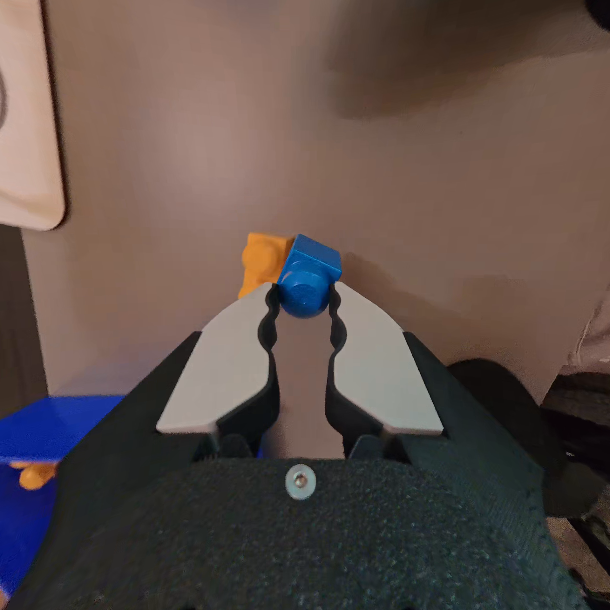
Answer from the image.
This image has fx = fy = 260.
For this photo, is the yellow two-stud block at (260, 264) or the blue one-stud block at (312, 264) closer to the camera?
Answer: blue one-stud block
Estimate the distance that separates the blue one-stud block at (312, 264) and the yellow two-stud block at (260, 264). Use centimetres. Roughly is fine. Number only.
Answer: 6
If I'm looking through this camera, how far away is the spot at (223, 294) in centimetres? Roughly is fine. Number only.
Answer: 26
Which of these two is further from the camera: the spot at (524, 334), the spot at (23, 399)?
Answer: spot at (23, 399)
Need depth of the spot at (477, 51) from the camera. Use centimetres. Roughly is fine. Number only.
Answer: 18
hey which is further back, the spot at (328, 286) or the spot at (589, 299)
Answer: spot at (589, 299)
Depth of the spot at (505, 228) from the viewer in centimetres? Roughly is fine. Number only.
Answer: 22
Could you work out the distance between the spot at (223, 294) and the spot at (505, 228) in centimetres? Roughly is fine. Number only.
Answer: 26
